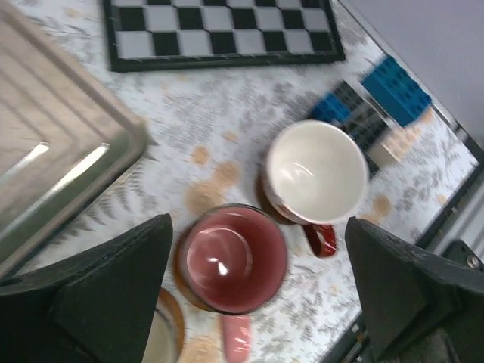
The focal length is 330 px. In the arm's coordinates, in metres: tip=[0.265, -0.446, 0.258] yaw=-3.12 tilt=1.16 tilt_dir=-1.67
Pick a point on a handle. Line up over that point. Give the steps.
Handle: at (319, 232)
Where the gripper would land: (204, 255)
Error right in the image ≈ 0.109 m
Error up in the image ≈ 0.022 m
Image right, in the arm's axes = (cos(yaw), sin(yaw)) = (cos(-3.12), sin(-3.12)) = (-1.000, -0.022)
Image up, in the arm's axes = (-sin(yaw), cos(yaw)) = (0.022, -1.000)
Move = error right * image right + error up * image up = 0.109 * (-1.000, -0.022) + 0.022 * (0.022, -1.000) = (-0.109, -0.024) m
Goal = tip + move = (0.265, -0.446) + (-0.109, -0.024) = (0.156, -0.470) m
Distance to move = sqrt((-0.109)^2 + (-0.024)^2) = 0.112 m
Lined up before moving (within 0.02 m)? 0.112 >= 0.02, so no
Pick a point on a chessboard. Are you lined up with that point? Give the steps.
Chessboard: at (167, 34)
Where the gripper would land: (204, 255)
Error right in the image ≈ -0.062 m
Error up in the image ≈ 0.266 m
Image right, in the arm's axes = (cos(yaw), sin(yaw)) = (cos(-3.12), sin(-3.12)) = (-1.000, -0.022)
Image up, in the arm's axes = (-sin(yaw), cos(yaw)) = (0.022, -1.000)
Move = error right * image right + error up * image up = -0.062 * (-1.000, -0.022) + 0.266 * (0.022, -1.000) = (0.068, -0.265) m
Goal = tip + move = (0.265, -0.446) + (0.068, -0.265) = (0.333, -0.711) m
Distance to move = sqrt(0.068^2 + (-0.265)^2) = 0.274 m
Lined up (within 0.02 m)? 0.274 >= 0.02, so no
